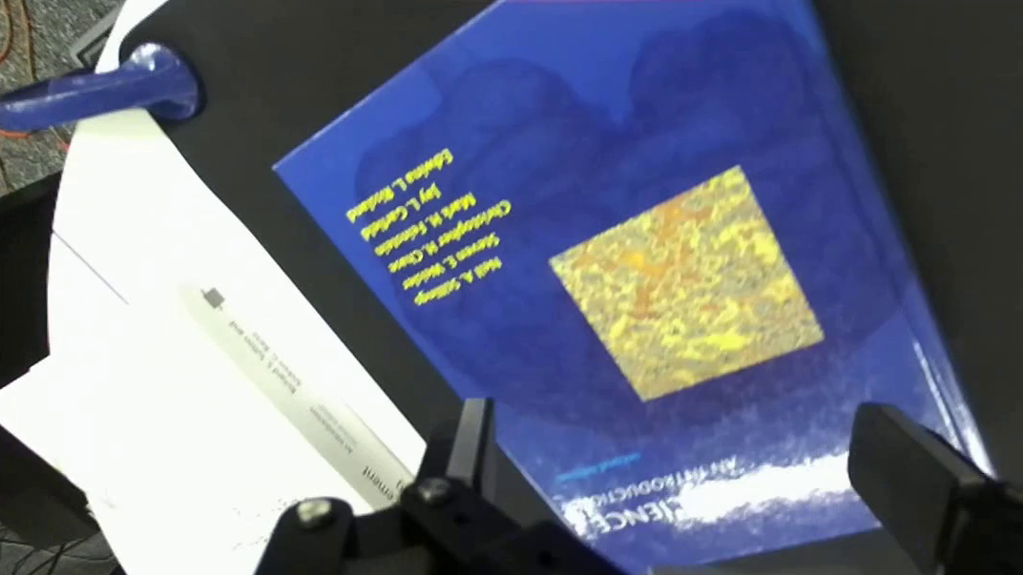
* **the mottled yellow-brown square located at (680, 282) span across (inches):** 3
